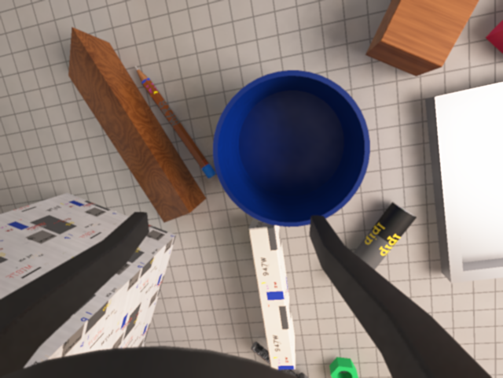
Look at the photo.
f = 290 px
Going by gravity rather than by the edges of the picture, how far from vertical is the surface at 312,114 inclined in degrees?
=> 90
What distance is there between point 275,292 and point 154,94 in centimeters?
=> 16.5
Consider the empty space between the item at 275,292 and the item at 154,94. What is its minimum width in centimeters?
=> 4.3
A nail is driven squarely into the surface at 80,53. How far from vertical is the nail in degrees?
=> 41
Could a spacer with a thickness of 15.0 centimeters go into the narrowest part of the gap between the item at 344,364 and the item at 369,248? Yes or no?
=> no
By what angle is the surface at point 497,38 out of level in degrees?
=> 90
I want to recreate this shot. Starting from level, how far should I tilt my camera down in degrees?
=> 75
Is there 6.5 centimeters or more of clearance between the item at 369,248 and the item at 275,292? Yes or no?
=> no
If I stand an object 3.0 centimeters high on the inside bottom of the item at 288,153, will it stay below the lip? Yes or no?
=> yes
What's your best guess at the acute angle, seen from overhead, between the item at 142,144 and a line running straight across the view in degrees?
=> 59
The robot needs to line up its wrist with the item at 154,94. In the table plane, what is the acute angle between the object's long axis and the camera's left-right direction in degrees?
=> 55
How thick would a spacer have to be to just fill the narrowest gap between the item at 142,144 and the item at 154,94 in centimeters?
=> 0.6
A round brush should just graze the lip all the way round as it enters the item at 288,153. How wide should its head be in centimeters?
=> 7.9
